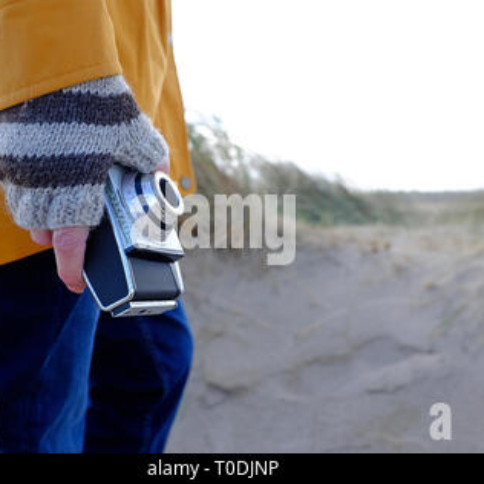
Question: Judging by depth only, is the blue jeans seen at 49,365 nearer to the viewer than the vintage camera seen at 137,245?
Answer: no

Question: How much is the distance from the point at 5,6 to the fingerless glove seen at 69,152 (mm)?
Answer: 108 mm

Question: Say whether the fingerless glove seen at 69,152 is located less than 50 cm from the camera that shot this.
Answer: no

